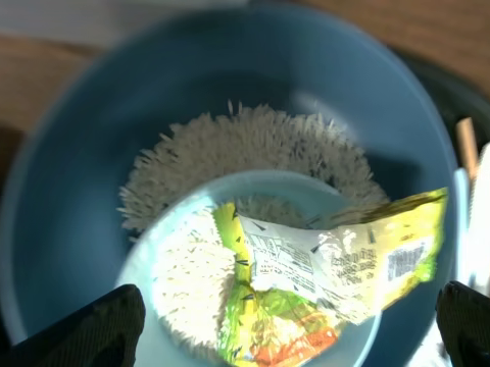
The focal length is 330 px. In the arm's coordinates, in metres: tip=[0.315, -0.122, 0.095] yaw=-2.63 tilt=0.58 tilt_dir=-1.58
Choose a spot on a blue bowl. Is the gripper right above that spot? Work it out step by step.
Blue bowl: pixel (276, 55)
Where the gripper would land: (244, 258)
Gap right in the picture ≈ 0.011 m
Gap up in the picture ≈ 0.098 m
Picture right, in the arm's axes = (cos(yaw), sin(yaw)) = (cos(-2.63), sin(-2.63)) = (-0.872, -0.490)
Picture up, in the arm's axes = (-sin(yaw), cos(yaw)) = (0.490, -0.872)
Move = gap right × picture right + gap up × picture up = 0.011 × (-0.872, -0.490) + 0.098 × (0.490, -0.872) = (0.038, -0.091) m
Target = tip + move = (0.315, -0.122) + (0.038, -0.091) = (0.353, -0.213) m
Distance to move = √(0.038² + (-0.091)²) = 0.099 m
Lined up (within 0.02 m)? 0.099 ≥ 0.02, so no
